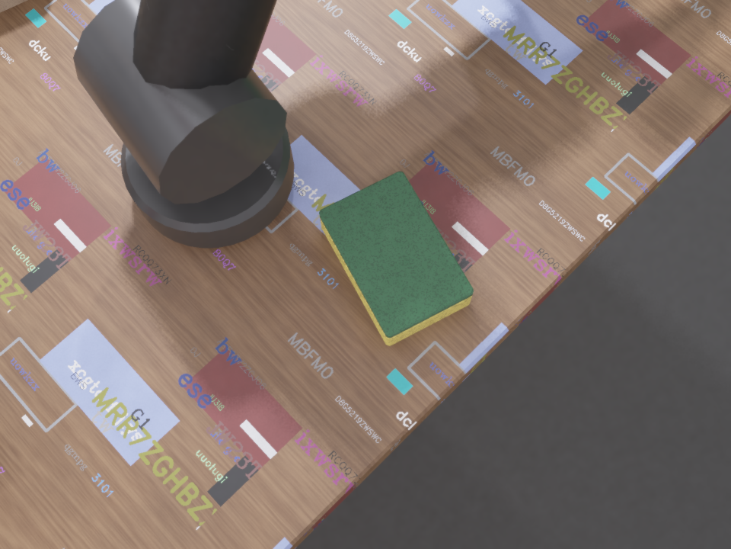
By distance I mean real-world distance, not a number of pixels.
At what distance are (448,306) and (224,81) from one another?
18.3 cm

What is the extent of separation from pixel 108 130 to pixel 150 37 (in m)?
0.178

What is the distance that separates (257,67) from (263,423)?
0.797 feet

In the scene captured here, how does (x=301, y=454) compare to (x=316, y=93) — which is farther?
(x=316, y=93)

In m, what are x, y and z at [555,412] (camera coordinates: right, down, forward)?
(0.259, 0.187, 1.184)

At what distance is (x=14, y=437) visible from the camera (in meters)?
0.515

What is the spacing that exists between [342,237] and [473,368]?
0.115m

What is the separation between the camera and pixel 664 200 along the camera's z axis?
1.282 meters

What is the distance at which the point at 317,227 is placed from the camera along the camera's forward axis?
0.555 m

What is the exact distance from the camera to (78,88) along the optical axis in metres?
0.591

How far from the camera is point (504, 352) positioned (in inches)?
47.72

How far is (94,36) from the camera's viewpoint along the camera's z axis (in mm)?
448

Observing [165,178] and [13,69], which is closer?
[165,178]

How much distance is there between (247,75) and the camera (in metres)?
0.448

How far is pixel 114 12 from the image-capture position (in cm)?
44.5

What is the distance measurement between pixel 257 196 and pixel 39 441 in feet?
0.636

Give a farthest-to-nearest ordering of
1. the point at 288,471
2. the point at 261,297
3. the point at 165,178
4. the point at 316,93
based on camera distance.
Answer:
1. the point at 316,93
2. the point at 261,297
3. the point at 288,471
4. the point at 165,178

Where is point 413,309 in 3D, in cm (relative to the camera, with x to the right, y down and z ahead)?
(2.8, 2.0, 51.0)

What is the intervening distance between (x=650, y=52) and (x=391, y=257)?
0.238m

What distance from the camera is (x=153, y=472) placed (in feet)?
1.665

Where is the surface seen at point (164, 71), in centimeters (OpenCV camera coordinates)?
(-9.8, -9.9, 42.5)

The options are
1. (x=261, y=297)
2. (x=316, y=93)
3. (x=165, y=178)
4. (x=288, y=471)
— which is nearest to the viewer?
(x=165, y=178)

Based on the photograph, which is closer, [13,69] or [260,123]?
[260,123]
